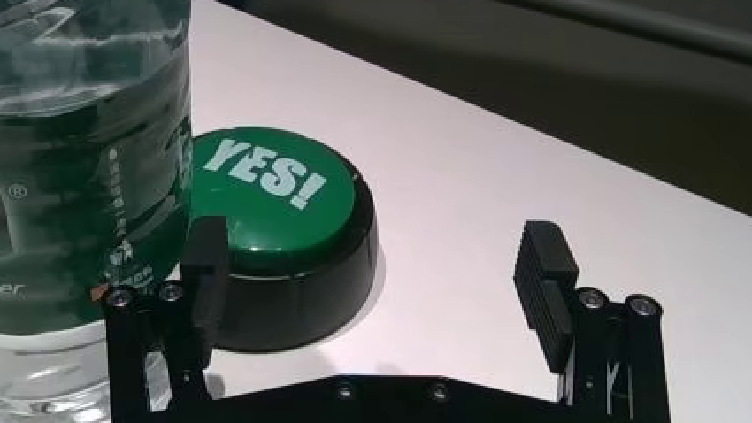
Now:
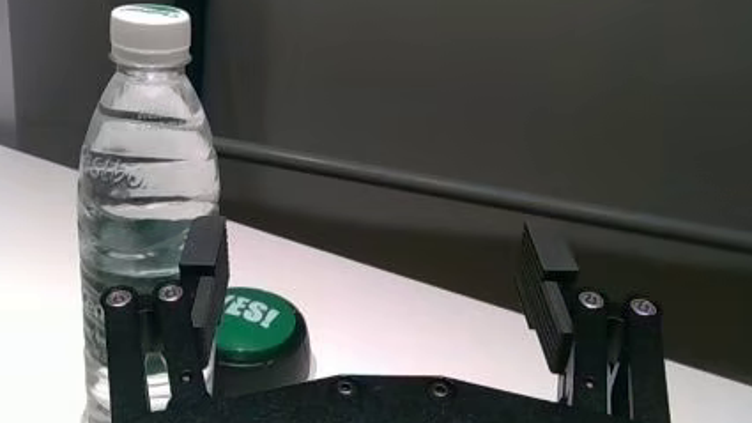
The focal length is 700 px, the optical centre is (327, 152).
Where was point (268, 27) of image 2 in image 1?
out of view
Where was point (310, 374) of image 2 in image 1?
[372, 281]
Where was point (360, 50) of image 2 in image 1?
out of view
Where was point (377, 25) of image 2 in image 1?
out of view
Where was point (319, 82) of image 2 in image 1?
out of view
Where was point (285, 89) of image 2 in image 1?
out of view
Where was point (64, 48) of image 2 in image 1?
out of view
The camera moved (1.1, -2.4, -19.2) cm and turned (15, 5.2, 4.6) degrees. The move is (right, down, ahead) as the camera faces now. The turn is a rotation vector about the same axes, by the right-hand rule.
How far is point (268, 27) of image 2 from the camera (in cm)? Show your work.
Match in image 1: out of view, so can't triangulate
Estimated depth ~ 102.2 cm
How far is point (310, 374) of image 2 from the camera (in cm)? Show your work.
Match in image 1: (372, 281)
Lens distortion: small
With the camera's turn undone = (372, 281) rotated by (-15, -5.2, -4.6) degrees = (328, 482)
Disparity in y = 482 - 374 = 108 px
Pixels from centre = 482 - 152 = 330 px
Depth = (focal length * move down - pixels from centre * move ahead) / disparity = (700 * (-2.4) - 330 * (-19.2)) / 108 = (-1680 - (-6336)) / 108 = 4656 / 108 = 43.1 cm
